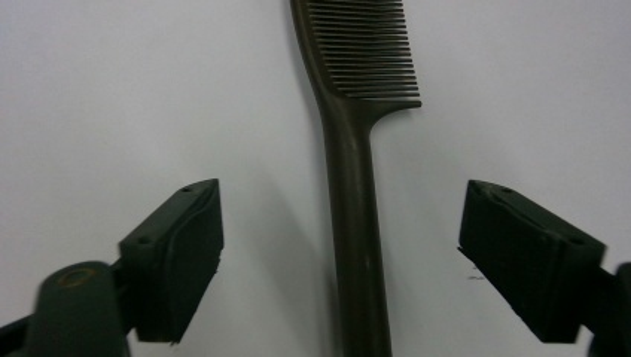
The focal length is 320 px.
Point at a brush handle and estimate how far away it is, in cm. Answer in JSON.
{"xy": [347, 137], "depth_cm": 12.8}
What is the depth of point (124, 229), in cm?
12.7
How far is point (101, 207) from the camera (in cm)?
12.7
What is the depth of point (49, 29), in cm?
12.8
